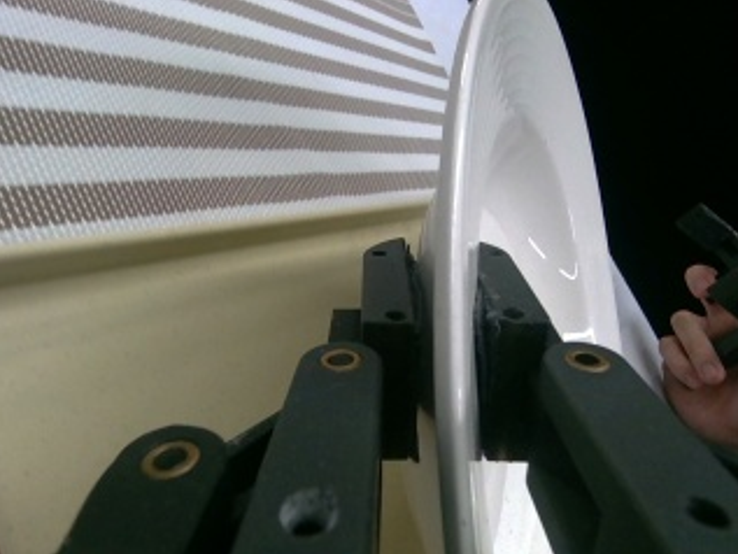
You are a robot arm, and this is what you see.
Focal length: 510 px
> Tell me whether point <201, 410> is closer to the camera than point <61, 399>. Write 1 for yes and 0 for no.
0
> Of the two, point <17, 136> and point <362, 236>, which is closest to the camera? Answer in a sentence.
Point <17, 136> is nearer.
> Estimate how far from the lens point <306, 310> is. Answer in a sentence.
The camera is 0.170 m from point <306, 310>.
> Check whether the distance from the camera to point <373, 24> is below 0.18 m. Write 1 for yes and 0 for no.
0
> From this vantage point, how far off is point <629, 387>? Tell me briefly.
About 0.068 m.
